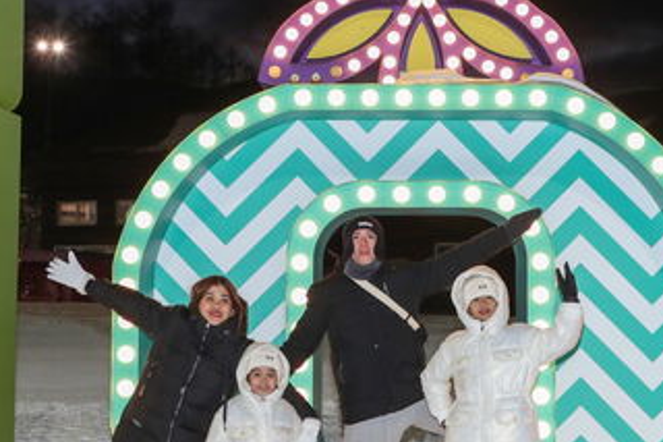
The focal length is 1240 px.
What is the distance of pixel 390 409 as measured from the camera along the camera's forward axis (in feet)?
15.7

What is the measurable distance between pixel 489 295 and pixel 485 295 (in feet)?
0.05

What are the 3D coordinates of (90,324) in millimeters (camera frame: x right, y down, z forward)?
(-3737, 1600, 19372)

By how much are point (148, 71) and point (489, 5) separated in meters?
49.8

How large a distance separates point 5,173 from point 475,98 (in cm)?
204

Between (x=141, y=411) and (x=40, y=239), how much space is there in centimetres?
2928

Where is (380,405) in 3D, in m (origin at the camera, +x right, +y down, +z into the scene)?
(0.19, 0.70, 4.77)

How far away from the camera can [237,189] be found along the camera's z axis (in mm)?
5405

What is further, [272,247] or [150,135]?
[150,135]

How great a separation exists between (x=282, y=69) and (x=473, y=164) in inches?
39.2

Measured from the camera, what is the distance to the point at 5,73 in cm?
531

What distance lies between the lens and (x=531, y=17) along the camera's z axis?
570 cm

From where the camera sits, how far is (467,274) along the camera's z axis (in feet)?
15.3

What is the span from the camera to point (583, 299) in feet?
17.2

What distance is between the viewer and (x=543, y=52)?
5.69 meters

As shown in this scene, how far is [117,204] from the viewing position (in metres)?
32.7

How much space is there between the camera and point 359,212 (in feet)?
17.7

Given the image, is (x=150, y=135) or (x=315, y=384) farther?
(x=150, y=135)

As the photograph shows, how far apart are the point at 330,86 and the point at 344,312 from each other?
1039 mm

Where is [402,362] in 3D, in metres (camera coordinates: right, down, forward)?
(0.28, 0.54, 4.79)
